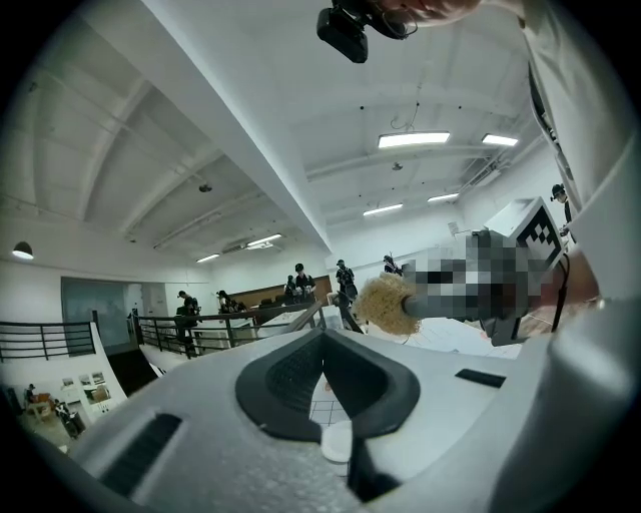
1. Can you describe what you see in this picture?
A fisheye view from a pale gripper shows a large white room with dark railings, ceiling lights and several people in the background, while a tan, bristly brush-like object is held up close by.
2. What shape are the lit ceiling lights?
Long, thin rectangles
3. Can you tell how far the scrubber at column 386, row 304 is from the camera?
0.16 m.
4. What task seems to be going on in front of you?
Someone seems to be handling a tan, brush-like scrubber, perhaps for cleaning, though the exact task isn't clear.
